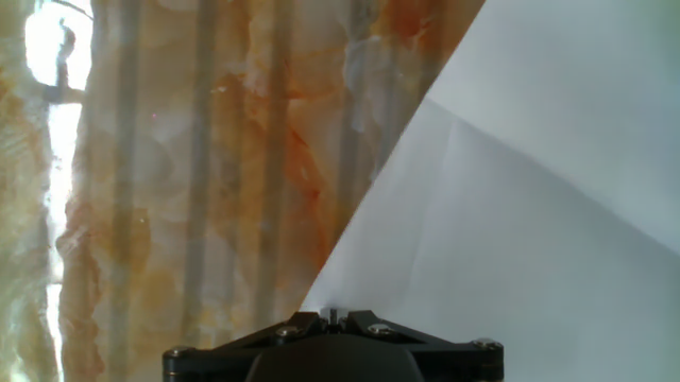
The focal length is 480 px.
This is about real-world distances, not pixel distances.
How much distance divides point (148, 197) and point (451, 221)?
0.536 feet

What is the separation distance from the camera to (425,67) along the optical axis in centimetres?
25.3

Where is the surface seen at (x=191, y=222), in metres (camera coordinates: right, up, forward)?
(-0.082, -0.019, 0.260)

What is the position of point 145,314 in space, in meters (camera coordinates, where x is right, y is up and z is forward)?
(-0.109, -0.070, 0.264)

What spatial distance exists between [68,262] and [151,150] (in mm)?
77

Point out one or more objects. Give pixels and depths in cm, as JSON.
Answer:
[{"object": "paper", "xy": [531, 213], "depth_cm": 25.9}]

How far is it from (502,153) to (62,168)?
234 mm

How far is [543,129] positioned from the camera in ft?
0.835

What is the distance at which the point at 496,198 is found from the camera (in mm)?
258

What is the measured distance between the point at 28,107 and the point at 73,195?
0.051 m

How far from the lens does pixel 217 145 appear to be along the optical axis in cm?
25.6

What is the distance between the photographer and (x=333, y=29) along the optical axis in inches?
9.87

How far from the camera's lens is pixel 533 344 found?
10.44 inches

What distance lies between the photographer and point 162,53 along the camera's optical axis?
0.251 meters

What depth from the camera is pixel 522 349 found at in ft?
0.871
